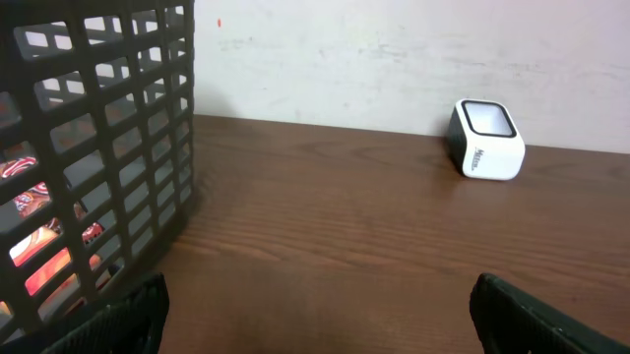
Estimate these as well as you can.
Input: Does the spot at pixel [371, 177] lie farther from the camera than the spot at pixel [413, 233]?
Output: yep
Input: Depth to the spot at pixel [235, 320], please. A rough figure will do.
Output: 0.26 m
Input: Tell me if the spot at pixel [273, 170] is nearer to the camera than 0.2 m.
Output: nope
